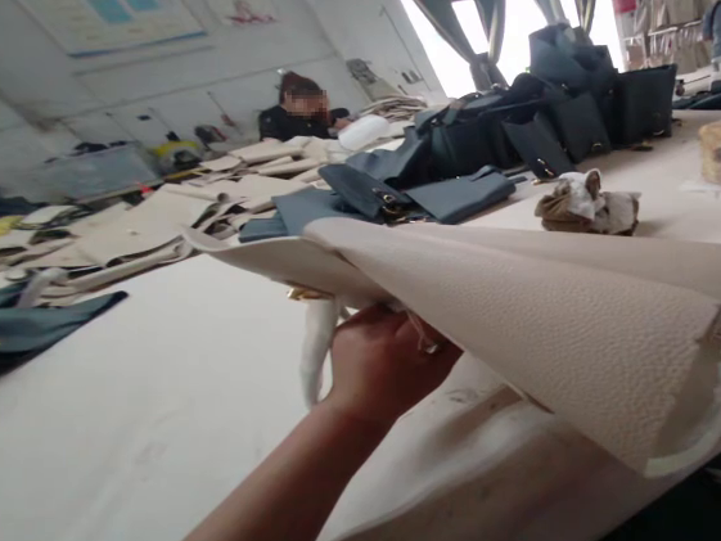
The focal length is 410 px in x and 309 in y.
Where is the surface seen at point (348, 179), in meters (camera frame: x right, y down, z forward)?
(-0.023, -0.248, 0.908)

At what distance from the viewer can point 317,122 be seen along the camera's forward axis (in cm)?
280.0

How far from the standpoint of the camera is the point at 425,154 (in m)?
1.053

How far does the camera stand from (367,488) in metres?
0.345

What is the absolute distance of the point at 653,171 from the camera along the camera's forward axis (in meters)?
0.605

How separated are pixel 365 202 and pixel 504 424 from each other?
2.198ft

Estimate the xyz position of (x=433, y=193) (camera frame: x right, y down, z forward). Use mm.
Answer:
(140, -211, 845)

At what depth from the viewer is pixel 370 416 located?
275 millimetres

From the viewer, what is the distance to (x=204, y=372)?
68.3cm

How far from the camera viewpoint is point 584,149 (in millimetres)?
781

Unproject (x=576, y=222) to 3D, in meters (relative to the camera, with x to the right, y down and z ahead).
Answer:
(0.236, -0.073, 0.420)

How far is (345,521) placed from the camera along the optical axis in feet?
1.073

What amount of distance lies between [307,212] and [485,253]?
31.46 inches

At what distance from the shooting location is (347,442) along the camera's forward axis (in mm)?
276
